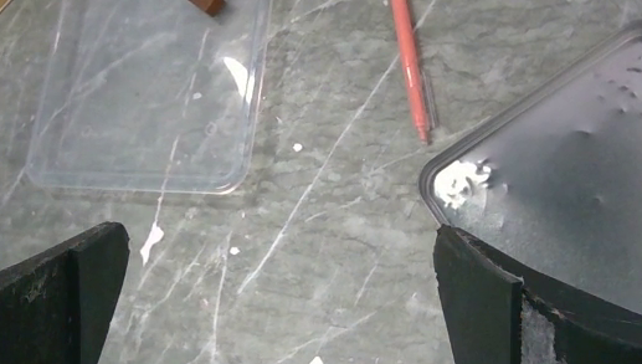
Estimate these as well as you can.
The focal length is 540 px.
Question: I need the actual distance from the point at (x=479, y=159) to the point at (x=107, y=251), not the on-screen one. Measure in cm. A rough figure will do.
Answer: Roughly 28 centimetres.

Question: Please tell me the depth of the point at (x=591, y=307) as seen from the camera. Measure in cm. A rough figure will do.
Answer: Roughly 9 centimetres.

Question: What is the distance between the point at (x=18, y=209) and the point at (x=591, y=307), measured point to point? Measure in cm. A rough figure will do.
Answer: Roughly 56 centimetres.

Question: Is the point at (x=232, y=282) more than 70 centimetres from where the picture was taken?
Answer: No.

